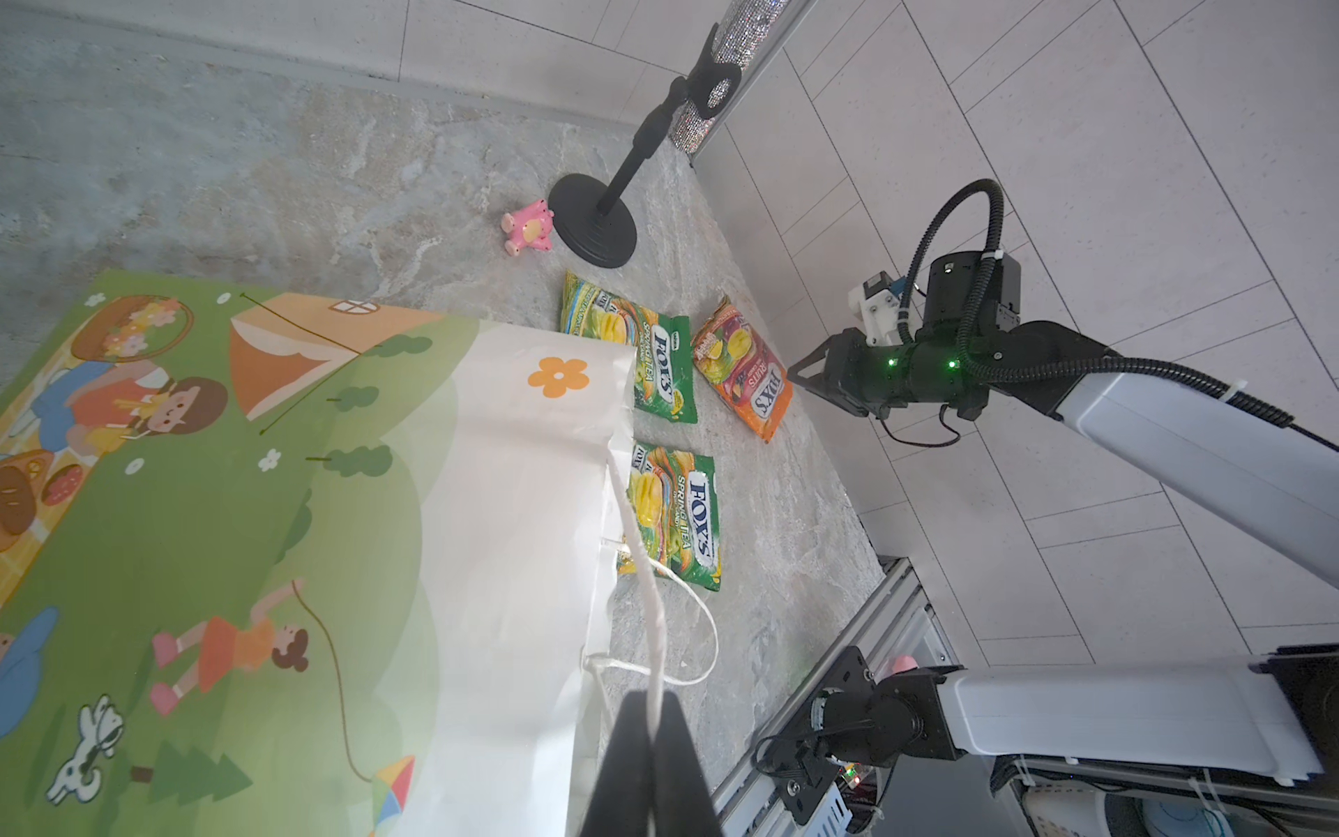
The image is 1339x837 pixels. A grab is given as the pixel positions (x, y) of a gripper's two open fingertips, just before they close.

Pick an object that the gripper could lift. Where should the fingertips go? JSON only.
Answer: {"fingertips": [[511, 206], [543, 260]]}

